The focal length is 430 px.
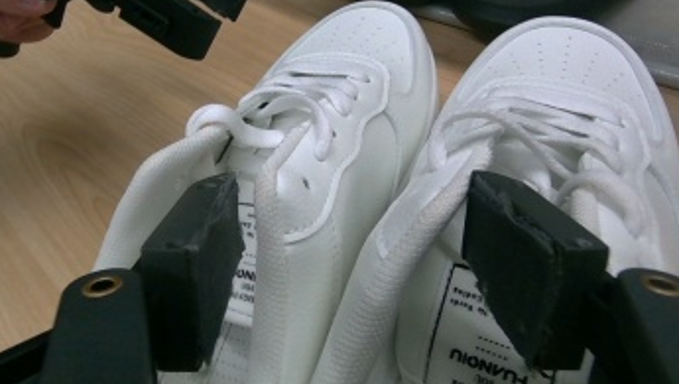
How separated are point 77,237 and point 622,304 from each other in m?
0.27

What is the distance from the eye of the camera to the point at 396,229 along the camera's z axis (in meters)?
0.11

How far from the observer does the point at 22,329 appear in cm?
21.7

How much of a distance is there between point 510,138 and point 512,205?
0.07m

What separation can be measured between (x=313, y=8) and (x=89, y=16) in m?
0.23

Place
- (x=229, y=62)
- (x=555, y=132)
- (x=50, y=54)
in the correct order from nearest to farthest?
1. (x=555, y=132)
2. (x=229, y=62)
3. (x=50, y=54)

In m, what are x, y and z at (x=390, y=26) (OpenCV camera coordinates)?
(0.026, -0.086, 0.221)

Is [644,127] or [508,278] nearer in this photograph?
[508,278]

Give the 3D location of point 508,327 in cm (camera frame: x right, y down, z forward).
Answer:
(3.2, 2.6, 8.4)

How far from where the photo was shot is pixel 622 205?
110 mm

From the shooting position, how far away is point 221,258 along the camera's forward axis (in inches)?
3.27

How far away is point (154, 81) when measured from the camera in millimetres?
321

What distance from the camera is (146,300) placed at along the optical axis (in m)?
0.07

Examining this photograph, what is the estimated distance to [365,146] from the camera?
164mm

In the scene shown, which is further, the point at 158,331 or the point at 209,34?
the point at 209,34

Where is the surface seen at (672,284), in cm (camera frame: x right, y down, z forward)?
(5.1, 1.4, 6.9)

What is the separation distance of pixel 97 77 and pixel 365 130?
27.6cm

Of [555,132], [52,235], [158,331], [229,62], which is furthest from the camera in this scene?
[229,62]

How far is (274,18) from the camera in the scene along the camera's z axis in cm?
34.5

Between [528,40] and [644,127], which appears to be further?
[528,40]

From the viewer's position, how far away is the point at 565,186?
0.409 feet

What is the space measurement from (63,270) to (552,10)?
0.32 meters

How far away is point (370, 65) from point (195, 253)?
0.15 metres
